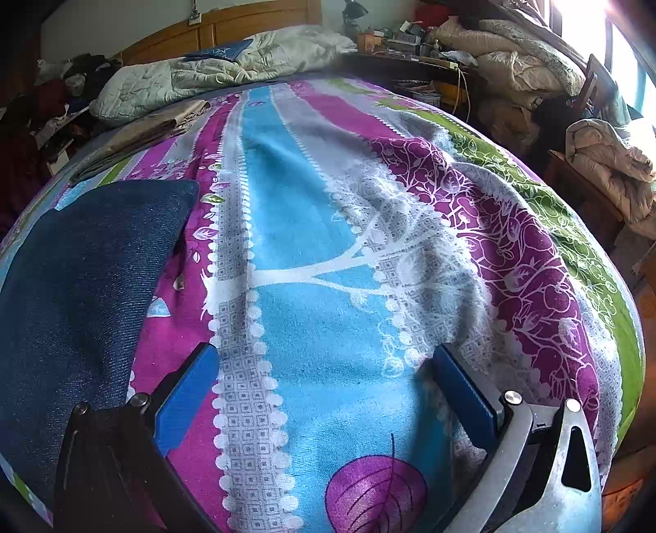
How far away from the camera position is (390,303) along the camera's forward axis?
0.115 meters

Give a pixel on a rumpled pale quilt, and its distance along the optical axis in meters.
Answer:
(204, 78), 0.751 meters

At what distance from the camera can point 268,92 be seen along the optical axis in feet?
1.771

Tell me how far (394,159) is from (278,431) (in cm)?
21.4

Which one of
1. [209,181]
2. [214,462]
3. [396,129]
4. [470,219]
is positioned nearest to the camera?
[214,462]

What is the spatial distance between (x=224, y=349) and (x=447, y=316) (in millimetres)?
104

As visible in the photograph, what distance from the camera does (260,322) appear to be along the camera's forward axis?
0.109 metres

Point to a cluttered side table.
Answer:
[410,44]

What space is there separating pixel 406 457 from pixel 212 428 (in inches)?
2.94

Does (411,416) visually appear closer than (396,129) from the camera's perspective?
Yes

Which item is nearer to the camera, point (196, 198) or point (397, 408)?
point (397, 408)

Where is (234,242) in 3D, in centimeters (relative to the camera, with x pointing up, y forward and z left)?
(1.8, 14.4, 5.5)

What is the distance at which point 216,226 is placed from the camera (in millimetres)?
154

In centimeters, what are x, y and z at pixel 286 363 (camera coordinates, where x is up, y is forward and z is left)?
(-3.7, 9.7, 1.6)

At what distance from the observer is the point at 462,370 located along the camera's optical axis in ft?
0.252

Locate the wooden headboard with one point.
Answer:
[230, 24]

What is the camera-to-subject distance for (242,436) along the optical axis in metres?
0.076

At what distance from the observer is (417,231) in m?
0.145

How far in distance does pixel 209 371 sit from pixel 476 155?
28.9 cm

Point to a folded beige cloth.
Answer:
[143,131]

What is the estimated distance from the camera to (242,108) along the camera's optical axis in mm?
426
